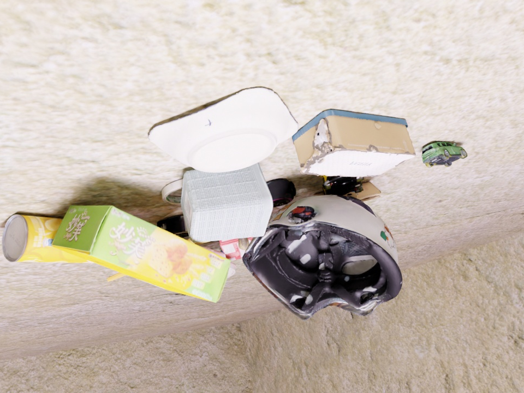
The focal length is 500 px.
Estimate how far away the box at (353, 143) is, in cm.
70.5
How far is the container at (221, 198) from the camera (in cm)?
72.6
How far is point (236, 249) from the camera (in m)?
1.105
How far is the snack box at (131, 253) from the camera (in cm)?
72.9
